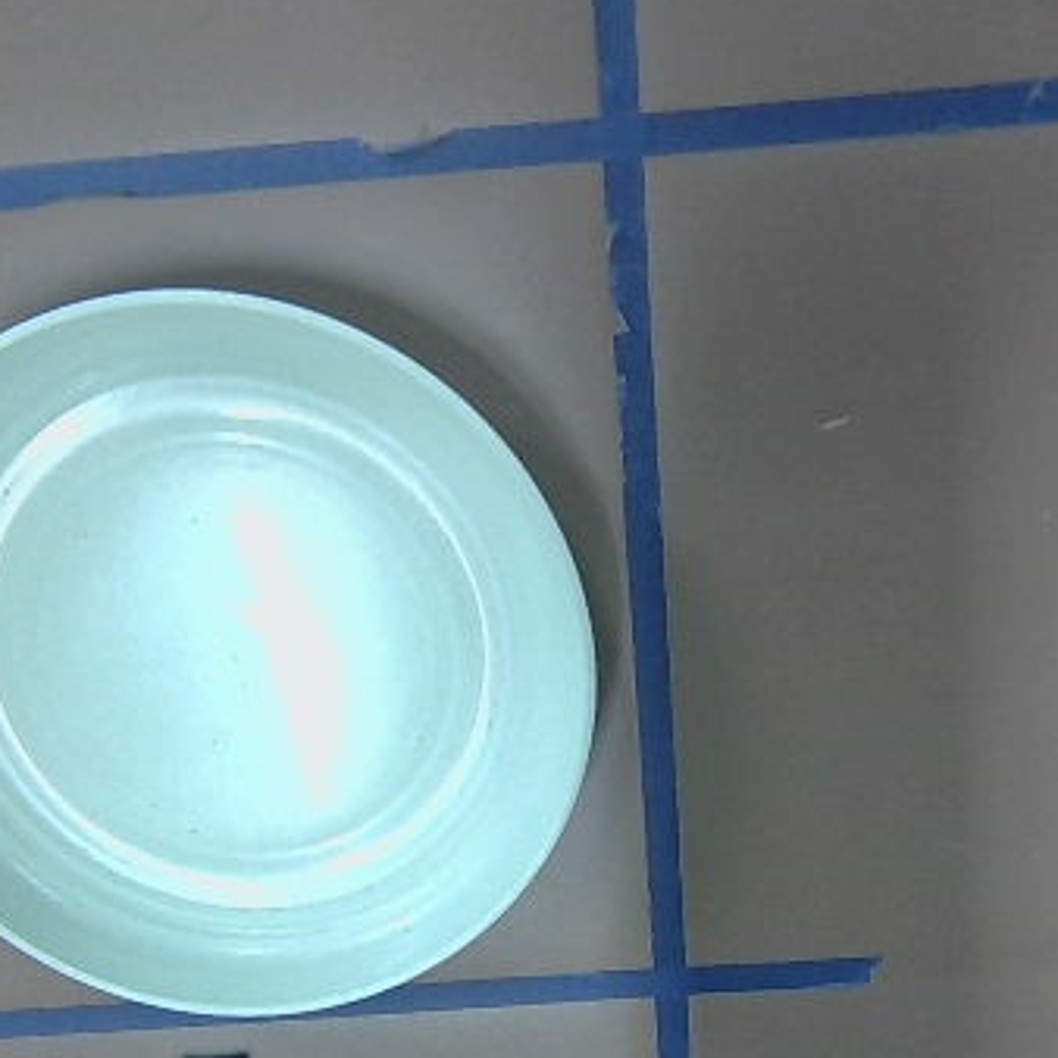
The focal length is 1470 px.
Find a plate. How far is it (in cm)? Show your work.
Location: (211, 630)
Endpoints: (212, 292), (212, 1012)
Apparent size = 1012 − 292 = 720 px
True size ≈ 19.6 cm
Depth = focal length × true size ÷ apparent size = 1470 × 19.6 ÷ 720 = 40.0 cm
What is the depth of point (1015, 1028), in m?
0.444
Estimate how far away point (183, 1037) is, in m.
0.449
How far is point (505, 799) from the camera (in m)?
0.402
